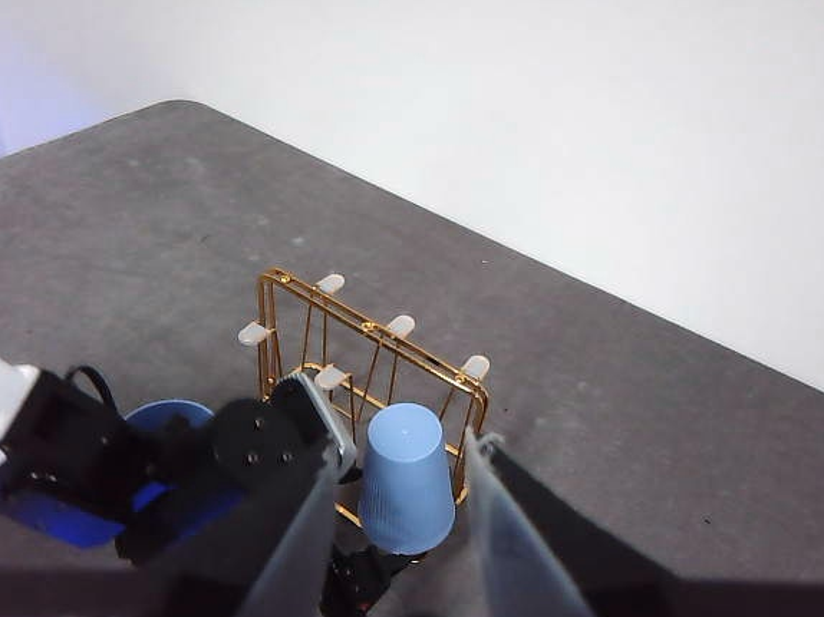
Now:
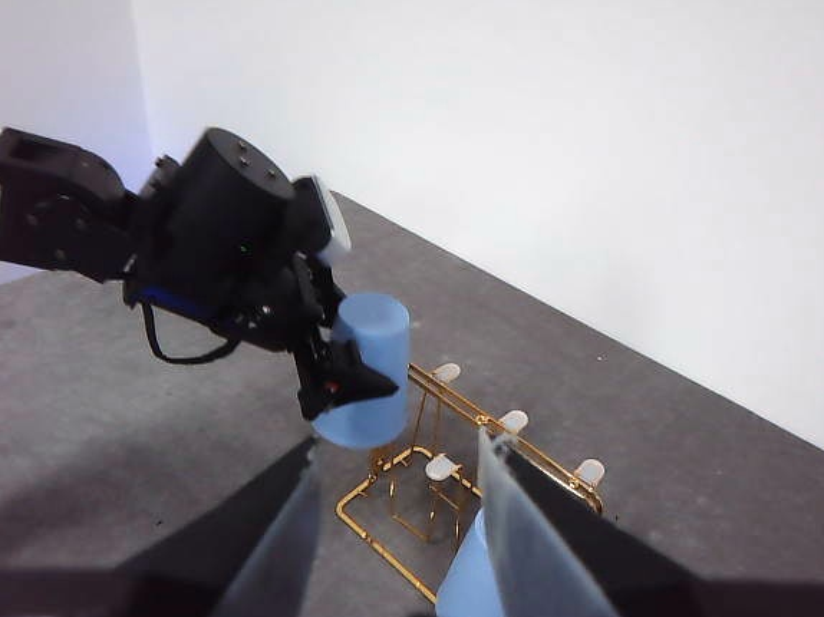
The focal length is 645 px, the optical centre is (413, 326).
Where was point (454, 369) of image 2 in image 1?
[338, 280]
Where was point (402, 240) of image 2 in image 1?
[277, 152]
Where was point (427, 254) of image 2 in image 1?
[304, 166]
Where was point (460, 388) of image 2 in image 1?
[345, 298]
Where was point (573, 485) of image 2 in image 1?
[459, 380]
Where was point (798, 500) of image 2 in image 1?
[667, 376]
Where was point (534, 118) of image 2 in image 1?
[403, 11]
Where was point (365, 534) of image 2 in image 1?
hidden
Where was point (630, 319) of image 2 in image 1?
[511, 220]
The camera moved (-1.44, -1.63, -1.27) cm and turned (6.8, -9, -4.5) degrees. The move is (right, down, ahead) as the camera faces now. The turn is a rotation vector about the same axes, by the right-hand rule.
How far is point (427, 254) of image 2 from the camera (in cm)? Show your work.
Same point in image 1: (304, 166)
Lens distortion: small
With the camera's turn undone = (304, 166) rotated by (-6.8, 9, 4.5) degrees = (417, 243)
Parallax in y = 243 - 254 = -11 px
Pixels from centre = 243 - 326 = -83 px
Depth = (focal length × move down - pixels from centre × move ahead) / parallax = (645 × (-1.63) - (-83) × (-1.27)) / (-11) = (-1051.35 - 105.41) / (-11) = -1156.76 / (-11) = 105.2 cm
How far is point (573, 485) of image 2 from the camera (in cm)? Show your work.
Same point in image 1: (459, 380)
Lens distortion: small
With the camera's turn undone = (459, 380) rotated by (-6.8, 9, 4.5) degrees = (557, 468)
Parallax in y = 468 - 485 = -17 px
Pixels from centre = 468 - 326 = 142 px
Depth = (focal length × move down - pixels from centre × move ahead) / parallax = (645 × (-1.63) - 142 × (-1.27)) / (-17) = (-1051.35 - (-180.34)) / (-17) = -871.01 / (-17) = 51.2 cm
